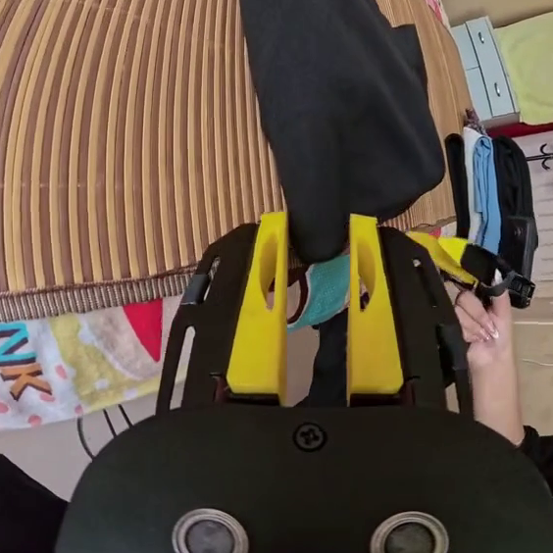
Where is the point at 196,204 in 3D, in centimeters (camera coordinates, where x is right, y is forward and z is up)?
(-5.3, 17.3, 4.5)

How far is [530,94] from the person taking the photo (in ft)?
4.503

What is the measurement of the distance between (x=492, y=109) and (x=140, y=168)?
272.7cm

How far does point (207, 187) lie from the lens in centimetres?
17.7

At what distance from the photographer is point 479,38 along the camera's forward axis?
1.388m

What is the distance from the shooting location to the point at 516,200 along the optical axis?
0.588 meters

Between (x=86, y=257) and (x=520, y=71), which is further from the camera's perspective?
(x=520, y=71)

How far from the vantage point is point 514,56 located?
132.1cm

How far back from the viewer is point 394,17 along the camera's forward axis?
428 mm

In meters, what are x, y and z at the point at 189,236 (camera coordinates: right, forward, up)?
(-0.055, 0.170, 0.023)

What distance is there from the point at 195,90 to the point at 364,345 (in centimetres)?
18.9

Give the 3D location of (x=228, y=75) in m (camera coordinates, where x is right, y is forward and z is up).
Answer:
(-0.042, 0.172, 0.149)

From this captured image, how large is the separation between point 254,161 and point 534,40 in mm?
3167

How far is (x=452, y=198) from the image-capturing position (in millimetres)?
662

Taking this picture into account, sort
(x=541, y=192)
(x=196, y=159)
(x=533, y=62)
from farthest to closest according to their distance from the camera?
(x=541, y=192) > (x=533, y=62) > (x=196, y=159)

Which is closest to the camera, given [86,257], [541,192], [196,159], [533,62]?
[86,257]

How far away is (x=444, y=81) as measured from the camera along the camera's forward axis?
0.676m

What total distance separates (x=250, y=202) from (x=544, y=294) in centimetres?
333.0

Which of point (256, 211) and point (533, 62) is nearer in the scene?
point (256, 211)

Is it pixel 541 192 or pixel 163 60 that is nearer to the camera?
pixel 163 60

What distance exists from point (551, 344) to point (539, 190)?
1.808 meters

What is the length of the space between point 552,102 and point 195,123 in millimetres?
2993

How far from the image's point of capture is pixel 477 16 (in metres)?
1.304
